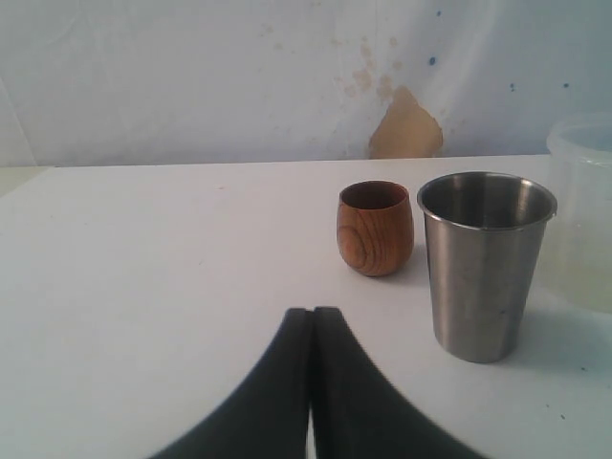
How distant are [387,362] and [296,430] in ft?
0.995

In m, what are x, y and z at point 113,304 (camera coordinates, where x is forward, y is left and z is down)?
(0.441, 0.177, 0.090)

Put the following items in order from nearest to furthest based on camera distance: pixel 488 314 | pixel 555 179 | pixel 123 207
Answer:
1. pixel 488 314
2. pixel 555 179
3. pixel 123 207

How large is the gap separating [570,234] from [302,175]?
1.267 feet

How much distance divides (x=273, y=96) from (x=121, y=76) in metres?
0.239

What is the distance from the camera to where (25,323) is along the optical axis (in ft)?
1.395

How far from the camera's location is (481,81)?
68.0cm

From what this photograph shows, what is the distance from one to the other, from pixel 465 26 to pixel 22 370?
0.639m

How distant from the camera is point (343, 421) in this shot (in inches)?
2.80

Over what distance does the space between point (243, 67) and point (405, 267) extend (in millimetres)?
414

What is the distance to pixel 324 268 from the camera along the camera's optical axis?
1.528 feet

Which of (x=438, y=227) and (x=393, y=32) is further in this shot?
(x=393, y=32)

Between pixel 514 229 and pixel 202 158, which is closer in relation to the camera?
pixel 514 229

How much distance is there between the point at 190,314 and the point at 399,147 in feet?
1.491

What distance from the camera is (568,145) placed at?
0.354 meters

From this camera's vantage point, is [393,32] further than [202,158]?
No

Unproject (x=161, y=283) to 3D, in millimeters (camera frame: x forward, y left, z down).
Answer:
(465, 141, 74)

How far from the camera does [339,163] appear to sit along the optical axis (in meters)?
0.717

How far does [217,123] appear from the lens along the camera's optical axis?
2.494 ft

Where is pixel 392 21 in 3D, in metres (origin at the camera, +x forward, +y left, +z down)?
(0.654, -0.122, -0.258)

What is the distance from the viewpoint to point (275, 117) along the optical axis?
74.3cm

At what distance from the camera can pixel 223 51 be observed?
0.699m

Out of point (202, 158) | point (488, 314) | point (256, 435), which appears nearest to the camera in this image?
point (256, 435)
